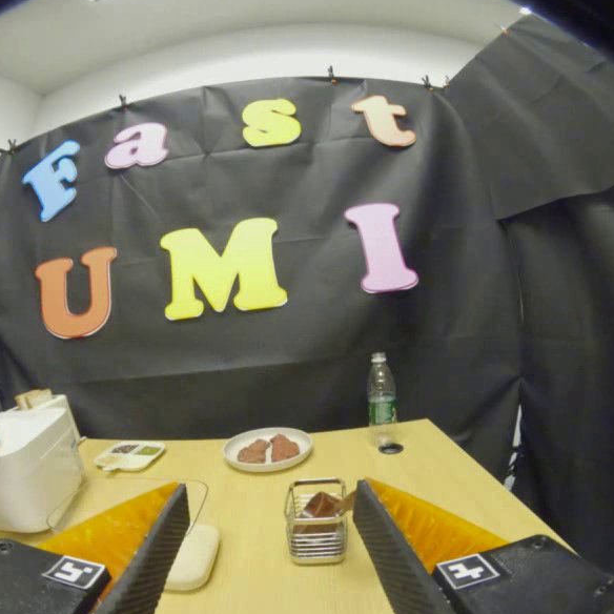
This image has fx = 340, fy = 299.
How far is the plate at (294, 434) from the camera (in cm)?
76.8
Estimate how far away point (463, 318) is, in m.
0.876
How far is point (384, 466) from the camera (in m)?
0.612
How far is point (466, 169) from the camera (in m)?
0.806
